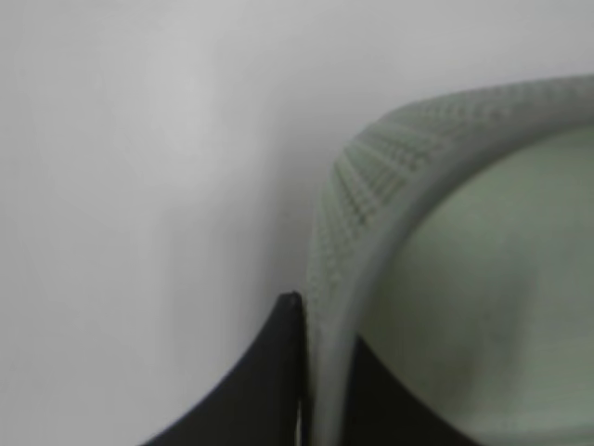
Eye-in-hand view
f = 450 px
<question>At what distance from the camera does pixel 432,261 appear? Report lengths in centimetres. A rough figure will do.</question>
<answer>It's 19 cm away.</answer>
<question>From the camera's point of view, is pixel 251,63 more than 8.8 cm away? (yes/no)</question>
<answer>yes</answer>
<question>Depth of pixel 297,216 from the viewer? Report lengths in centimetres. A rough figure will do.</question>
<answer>Close to 23 cm.</answer>
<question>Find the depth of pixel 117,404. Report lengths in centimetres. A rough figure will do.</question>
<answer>Approximately 25 cm.</answer>
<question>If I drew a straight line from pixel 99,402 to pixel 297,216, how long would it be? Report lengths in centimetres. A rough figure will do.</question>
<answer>~15 cm</answer>
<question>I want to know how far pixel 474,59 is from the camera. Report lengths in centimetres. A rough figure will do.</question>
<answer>About 21 cm.</answer>
